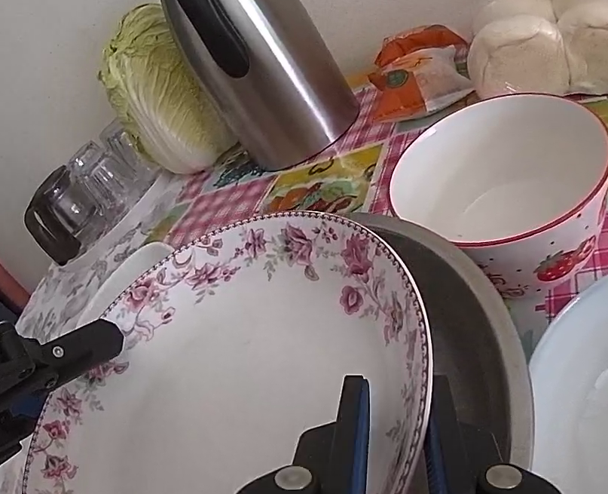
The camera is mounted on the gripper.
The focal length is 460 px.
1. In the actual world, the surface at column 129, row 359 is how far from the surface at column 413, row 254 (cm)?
14.3 centimeters.
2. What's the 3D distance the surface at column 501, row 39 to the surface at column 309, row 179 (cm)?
20.6 centimeters.
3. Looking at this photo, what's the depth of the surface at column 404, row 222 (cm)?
20.5 centimeters.
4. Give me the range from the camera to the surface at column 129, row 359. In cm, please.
21.0 centimeters.
